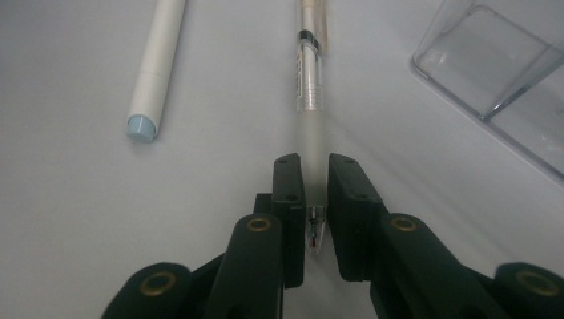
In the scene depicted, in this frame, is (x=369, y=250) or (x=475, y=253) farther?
(x=475, y=253)

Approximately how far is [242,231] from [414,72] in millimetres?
116

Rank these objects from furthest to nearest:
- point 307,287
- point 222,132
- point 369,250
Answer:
point 222,132
point 307,287
point 369,250

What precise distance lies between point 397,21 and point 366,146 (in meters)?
0.074

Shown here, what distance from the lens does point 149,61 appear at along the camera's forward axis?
130 millimetres

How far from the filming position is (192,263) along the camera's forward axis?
108 mm

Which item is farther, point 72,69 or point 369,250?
point 72,69

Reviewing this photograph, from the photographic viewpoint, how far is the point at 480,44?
142mm

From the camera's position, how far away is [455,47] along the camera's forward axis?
141 mm

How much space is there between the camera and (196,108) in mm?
133

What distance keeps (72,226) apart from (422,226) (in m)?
0.126

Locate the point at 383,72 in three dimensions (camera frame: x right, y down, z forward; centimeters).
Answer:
(4.9, -4.1, 13.7)

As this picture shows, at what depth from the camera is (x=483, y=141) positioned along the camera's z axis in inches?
4.86

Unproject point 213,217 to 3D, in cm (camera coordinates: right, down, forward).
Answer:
(-2.7, 2.3, 11.5)

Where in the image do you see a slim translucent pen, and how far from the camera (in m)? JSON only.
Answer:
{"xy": [310, 100], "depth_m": 0.109}

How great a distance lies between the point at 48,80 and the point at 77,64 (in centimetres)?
1.5

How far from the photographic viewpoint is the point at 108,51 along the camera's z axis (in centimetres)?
14.6

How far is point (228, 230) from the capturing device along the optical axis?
113 millimetres
